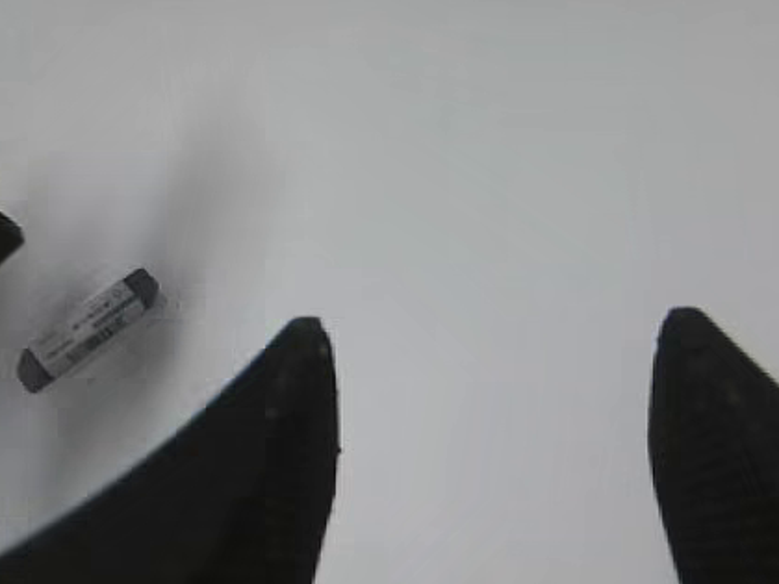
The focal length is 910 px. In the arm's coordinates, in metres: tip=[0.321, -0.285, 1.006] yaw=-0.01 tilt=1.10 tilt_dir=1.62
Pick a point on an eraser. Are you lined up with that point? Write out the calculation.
Eraser: pixel (88, 327)
Spot straight below the gripper: below the picture
Error right in the picture ≈ -0.188 m
Error up in the picture ≈ 0.139 m
Picture right, in the arm's axes = (cos(yaw), sin(yaw)) = (cos(-0.01), sin(-0.01)) = (1.000, -0.010)
Picture up, in the arm's axes = (-sin(yaw), cos(yaw)) = (0.010, 1.000)
Move = error right × picture right + error up × picture up = -0.188 × (1.000, -0.010) + 0.139 × (0.010, 1.000) = (-0.187, 0.141) m
Goal = tip + move = (0.321, -0.285) + (-0.187, 0.141) = (0.134, -0.144) m
Distance to move = √((-0.187)² + 0.141²) = 0.234 m
Lined up (within 0.02 m)? 0.234 ≥ 0.02, so no
